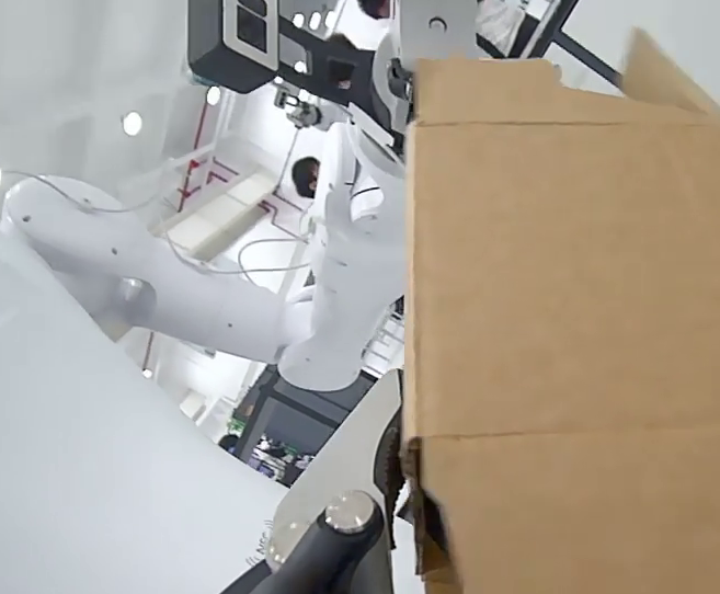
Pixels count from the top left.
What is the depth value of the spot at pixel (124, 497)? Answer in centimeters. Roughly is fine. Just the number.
34
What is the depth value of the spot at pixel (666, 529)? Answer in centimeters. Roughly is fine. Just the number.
6
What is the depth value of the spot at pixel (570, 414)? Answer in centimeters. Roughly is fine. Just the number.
7
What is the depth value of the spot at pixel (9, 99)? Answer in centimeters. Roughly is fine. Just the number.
514
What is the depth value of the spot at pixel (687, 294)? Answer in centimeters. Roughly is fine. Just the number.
8
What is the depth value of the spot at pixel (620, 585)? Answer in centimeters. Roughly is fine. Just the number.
6
